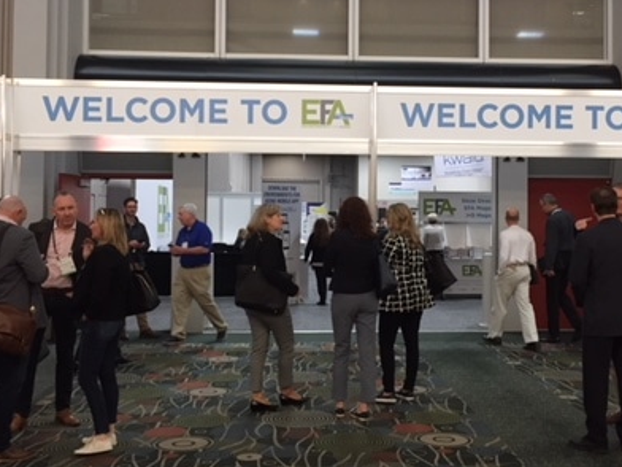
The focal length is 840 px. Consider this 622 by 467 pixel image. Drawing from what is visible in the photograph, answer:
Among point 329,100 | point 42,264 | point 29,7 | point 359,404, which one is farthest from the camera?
point 29,7

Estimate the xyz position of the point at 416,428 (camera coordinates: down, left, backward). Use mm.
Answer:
(1268, -692, -5520)

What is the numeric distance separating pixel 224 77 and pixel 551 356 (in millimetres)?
4669

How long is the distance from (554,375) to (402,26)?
4899mm

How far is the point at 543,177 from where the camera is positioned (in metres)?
10.1

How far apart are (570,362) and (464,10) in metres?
4.67

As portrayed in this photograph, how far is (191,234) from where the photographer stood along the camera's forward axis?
9272 millimetres

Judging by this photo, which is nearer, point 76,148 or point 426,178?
point 76,148

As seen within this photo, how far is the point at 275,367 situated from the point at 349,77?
367 cm

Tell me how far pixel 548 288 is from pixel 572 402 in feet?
9.55

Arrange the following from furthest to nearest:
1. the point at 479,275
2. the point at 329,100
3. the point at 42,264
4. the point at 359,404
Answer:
the point at 479,275 → the point at 329,100 → the point at 359,404 → the point at 42,264

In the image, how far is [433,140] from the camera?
7.63m

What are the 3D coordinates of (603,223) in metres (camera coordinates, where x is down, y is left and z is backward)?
(-0.06, -1.75, -4.94)

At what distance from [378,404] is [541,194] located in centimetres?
495

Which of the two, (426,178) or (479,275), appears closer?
(479,275)

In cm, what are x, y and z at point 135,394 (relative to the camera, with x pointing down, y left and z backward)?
(123, 134, -657)

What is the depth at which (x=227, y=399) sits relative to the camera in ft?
21.0

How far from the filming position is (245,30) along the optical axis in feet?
33.4

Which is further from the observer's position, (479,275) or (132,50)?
(479,275)

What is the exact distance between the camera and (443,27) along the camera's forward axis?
402 inches

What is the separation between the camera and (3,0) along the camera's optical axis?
925cm

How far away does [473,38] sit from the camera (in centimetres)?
1023

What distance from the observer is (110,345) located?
4938 millimetres
